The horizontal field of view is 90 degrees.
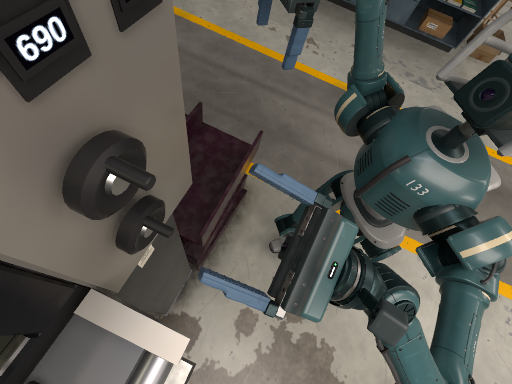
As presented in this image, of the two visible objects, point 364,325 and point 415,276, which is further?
point 415,276

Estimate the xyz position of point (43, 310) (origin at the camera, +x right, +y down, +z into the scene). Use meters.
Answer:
(-0.246, 0.137, 0.299)

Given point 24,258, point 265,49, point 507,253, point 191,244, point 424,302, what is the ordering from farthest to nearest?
point 265,49 > point 424,302 > point 191,244 > point 507,253 > point 24,258

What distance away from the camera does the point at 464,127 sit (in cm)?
51.9

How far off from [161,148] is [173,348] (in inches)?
11.33

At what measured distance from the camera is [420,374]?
1.108ft

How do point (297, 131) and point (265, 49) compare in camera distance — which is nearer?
point (297, 131)

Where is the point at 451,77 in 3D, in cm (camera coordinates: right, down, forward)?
(37.5, -22.0, 49.4)

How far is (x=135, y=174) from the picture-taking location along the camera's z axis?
0.722ft

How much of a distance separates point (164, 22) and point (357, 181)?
58.6 cm

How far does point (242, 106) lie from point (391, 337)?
228.7 cm

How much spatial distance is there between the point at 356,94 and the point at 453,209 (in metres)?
0.349

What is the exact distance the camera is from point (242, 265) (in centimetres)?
167.8

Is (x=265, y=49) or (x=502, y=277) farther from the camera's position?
(x=265, y=49)

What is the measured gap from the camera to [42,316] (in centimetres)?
30.2

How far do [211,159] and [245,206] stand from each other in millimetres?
590

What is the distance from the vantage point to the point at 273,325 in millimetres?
1549

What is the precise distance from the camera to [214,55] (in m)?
2.547

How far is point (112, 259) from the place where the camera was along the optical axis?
393mm

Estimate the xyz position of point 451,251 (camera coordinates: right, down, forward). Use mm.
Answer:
(425, 129, 559)

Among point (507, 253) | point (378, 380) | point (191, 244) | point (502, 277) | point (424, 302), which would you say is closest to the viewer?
point (507, 253)

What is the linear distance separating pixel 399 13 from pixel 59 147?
4.100m

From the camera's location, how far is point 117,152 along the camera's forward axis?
0.754 ft
